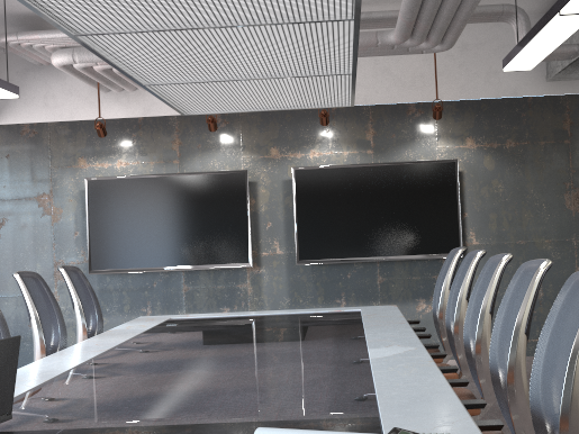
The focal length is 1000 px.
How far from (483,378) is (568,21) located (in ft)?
7.15

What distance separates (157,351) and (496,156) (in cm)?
550

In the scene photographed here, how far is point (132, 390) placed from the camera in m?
3.84

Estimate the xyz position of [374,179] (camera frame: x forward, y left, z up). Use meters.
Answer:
(9.69, -0.83, 0.37)

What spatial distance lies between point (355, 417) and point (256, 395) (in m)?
0.61

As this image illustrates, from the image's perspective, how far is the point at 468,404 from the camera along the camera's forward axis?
12.4 feet

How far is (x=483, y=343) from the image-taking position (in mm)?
4790

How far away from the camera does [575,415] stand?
290 cm

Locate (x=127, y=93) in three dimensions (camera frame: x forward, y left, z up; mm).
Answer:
(9967, 1617, 1230)

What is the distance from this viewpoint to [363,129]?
9.83 meters

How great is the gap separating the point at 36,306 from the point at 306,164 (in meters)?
4.36

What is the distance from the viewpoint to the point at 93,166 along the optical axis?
32.7 ft

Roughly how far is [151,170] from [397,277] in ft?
8.73

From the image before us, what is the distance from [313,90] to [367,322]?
71.3 inches

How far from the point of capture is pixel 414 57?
9.81 meters

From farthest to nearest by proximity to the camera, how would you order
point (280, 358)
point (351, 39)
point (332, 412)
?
point (351, 39), point (280, 358), point (332, 412)

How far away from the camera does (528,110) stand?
9.74 m

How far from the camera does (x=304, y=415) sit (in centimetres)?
315

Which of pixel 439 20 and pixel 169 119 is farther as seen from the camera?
pixel 169 119

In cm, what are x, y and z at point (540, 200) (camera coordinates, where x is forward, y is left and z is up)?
(972, -245, 16)

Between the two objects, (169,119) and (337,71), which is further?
(169,119)

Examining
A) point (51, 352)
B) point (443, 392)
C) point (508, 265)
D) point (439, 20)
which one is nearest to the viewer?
point (443, 392)

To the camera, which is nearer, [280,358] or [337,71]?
[280,358]
